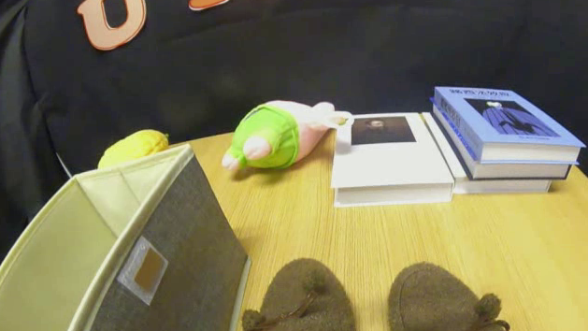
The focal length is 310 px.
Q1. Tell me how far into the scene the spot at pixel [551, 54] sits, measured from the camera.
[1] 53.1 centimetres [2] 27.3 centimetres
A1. 1

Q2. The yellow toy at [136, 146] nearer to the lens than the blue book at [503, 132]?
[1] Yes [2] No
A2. 2

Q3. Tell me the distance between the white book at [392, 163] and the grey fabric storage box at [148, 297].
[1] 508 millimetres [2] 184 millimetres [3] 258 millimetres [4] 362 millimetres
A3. 4

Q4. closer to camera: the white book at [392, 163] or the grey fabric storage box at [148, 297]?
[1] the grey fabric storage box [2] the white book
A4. 1

